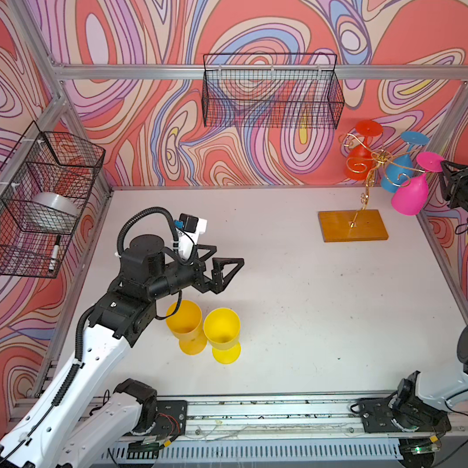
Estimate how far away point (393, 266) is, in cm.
102.4
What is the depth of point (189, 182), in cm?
126.2
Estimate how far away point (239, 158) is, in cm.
118.9
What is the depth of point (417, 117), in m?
1.08
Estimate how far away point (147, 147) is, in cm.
113.9
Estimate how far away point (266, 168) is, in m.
1.23
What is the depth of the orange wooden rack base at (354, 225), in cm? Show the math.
Edge pixels: (321, 227), (386, 223)
True size ≈ 22.4 cm
Apparent size = √((386 - 321)² + (227 - 223)²) = 65 px
Focal length ≈ 320 px
Depth = focal length × true size / apparent size = 320 × 22.4 / 65 = 110.3 cm
